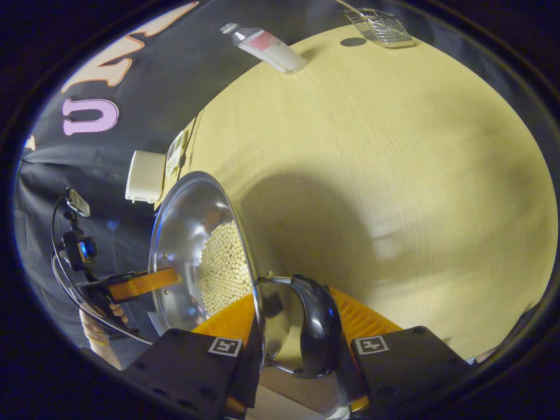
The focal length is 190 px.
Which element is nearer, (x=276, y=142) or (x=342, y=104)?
(x=342, y=104)

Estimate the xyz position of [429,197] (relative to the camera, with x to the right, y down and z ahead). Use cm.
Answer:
(10.4, -1.1, 10.1)

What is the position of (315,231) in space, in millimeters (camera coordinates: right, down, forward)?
(32, 22, 163)

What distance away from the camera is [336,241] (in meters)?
0.148

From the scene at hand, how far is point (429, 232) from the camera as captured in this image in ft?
0.326

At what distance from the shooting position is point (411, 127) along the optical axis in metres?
0.108

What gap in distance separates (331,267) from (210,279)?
0.609 ft

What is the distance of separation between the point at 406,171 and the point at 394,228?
49 mm

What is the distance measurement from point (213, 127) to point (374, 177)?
0.329 meters

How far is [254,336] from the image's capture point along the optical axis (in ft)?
0.226

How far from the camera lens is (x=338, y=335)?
66 millimetres

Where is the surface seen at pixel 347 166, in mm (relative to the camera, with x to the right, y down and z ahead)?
(56, -41, 145)

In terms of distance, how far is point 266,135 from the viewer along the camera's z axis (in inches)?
8.35

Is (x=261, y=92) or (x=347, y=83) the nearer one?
(x=347, y=83)

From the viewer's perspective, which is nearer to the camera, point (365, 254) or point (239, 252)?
point (365, 254)

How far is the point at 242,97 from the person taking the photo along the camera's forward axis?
27.1 centimetres

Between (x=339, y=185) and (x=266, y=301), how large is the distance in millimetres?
115

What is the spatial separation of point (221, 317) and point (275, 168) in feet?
0.545

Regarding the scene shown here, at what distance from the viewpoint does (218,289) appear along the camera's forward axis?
0.229 m

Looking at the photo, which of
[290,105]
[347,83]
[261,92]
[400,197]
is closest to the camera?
[400,197]

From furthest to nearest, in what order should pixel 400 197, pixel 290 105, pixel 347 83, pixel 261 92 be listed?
pixel 261 92 > pixel 290 105 > pixel 347 83 > pixel 400 197

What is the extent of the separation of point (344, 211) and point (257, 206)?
0.104 m

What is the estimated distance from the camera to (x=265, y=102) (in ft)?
0.737
